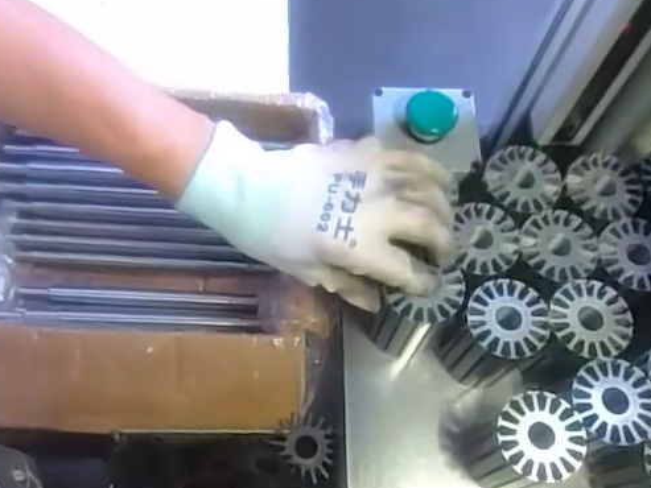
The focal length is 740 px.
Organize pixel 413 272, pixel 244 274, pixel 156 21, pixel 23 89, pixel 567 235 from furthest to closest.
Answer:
pixel 156 21 → pixel 244 274 → pixel 567 235 → pixel 413 272 → pixel 23 89

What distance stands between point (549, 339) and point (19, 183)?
1.457 ft

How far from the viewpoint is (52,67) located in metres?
0.393

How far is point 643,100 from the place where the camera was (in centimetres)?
49.8

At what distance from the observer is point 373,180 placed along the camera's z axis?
0.436 metres

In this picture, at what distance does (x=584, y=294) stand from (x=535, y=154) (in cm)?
10.5

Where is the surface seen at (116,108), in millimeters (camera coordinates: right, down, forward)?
(-117, -76, 409)

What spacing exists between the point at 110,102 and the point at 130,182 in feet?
0.719

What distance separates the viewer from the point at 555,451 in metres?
0.445

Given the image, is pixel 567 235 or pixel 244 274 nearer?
pixel 567 235

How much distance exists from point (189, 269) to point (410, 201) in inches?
11.26

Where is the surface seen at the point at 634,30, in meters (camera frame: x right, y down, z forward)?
(0.183, -0.126, 0.445)

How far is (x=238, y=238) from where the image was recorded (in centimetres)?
44.9

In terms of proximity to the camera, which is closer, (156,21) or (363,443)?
(363,443)

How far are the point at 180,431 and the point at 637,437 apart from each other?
0.309m

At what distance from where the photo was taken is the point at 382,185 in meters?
0.439

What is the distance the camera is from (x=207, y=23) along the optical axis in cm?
95.2

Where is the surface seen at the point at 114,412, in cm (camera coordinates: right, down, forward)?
(-15.5, 12.4, 54.1)

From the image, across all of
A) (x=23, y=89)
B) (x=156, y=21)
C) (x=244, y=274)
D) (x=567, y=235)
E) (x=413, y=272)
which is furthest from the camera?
(x=156, y=21)

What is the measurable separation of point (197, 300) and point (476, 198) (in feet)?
0.871

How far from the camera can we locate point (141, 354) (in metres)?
0.521

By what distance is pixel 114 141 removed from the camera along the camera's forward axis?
422 millimetres
